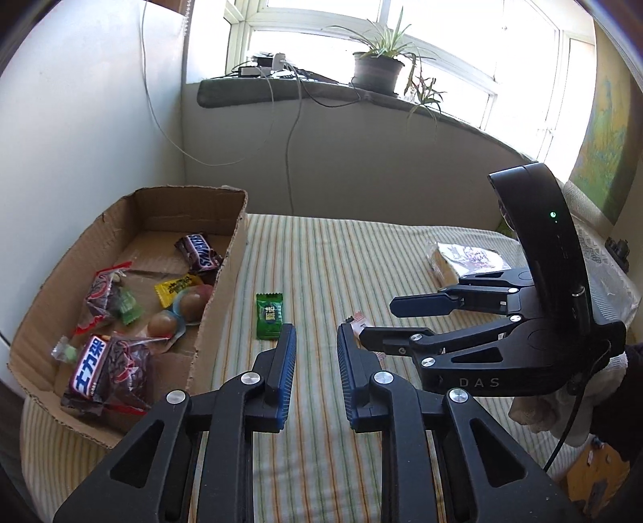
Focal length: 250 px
(1) If the camera had to dodge the cardboard box @ (139,229), which way should it dodge, left or right?
Solution: right
(2) For an observer way out past the windowsill @ (215,93) and the green candy @ (269,304), facing the camera, which would be the background object, the windowsill @ (215,93) or the green candy @ (269,304)?
Solution: the green candy
(3) Should the camera pan left to bring the windowsill @ (215,93) to the centre of the shot?
Solution: yes
